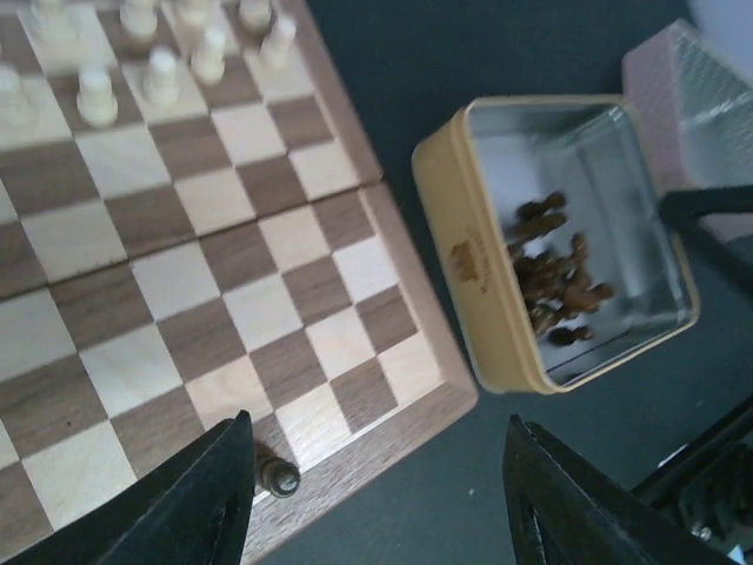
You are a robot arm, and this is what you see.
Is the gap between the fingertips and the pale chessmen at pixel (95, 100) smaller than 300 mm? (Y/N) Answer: Y.
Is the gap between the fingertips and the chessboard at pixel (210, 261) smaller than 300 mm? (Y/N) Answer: Y.
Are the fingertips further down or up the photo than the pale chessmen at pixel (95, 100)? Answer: Down.
